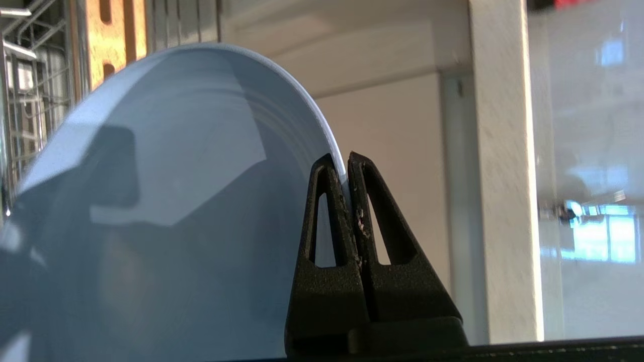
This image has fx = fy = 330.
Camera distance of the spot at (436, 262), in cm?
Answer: 33.4 cm
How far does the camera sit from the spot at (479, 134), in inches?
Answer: 10.9 in
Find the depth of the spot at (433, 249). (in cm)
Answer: 33.9 cm
